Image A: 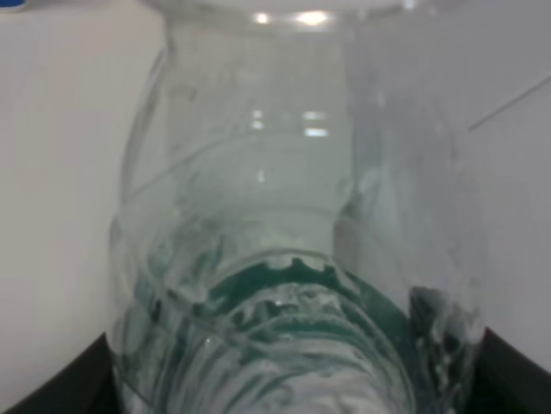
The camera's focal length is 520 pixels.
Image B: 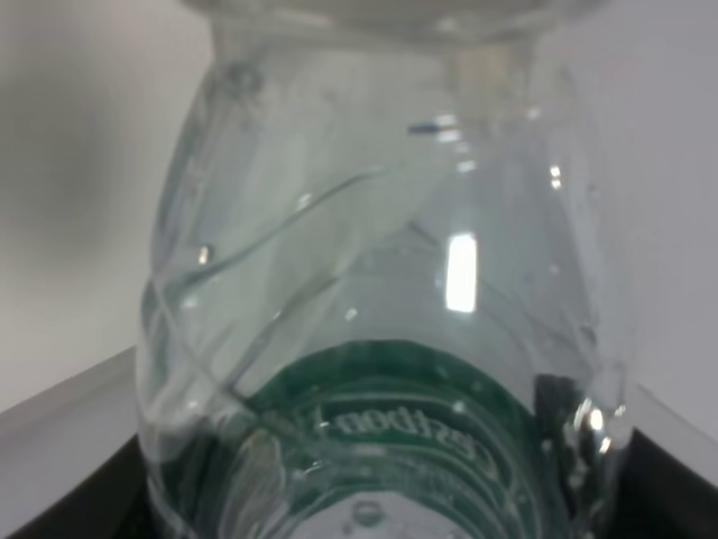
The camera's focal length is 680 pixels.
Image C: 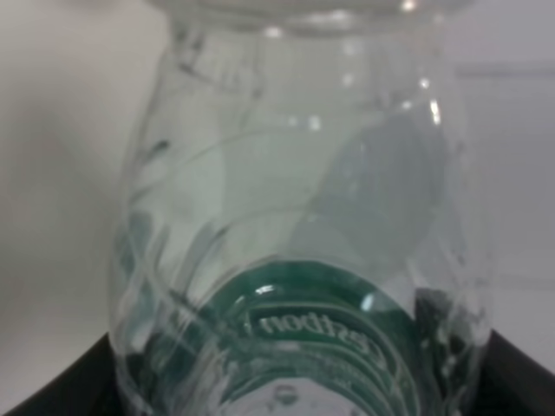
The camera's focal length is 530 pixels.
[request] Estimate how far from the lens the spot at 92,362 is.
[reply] 0.090 m
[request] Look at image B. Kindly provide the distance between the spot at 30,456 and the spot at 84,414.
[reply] 0.050 m
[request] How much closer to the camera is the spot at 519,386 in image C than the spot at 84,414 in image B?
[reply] 0.423 m
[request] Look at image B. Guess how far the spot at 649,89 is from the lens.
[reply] 0.356 m
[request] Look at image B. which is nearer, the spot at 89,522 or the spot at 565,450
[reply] The spot at 89,522
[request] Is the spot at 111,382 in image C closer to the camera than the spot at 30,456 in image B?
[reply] Yes
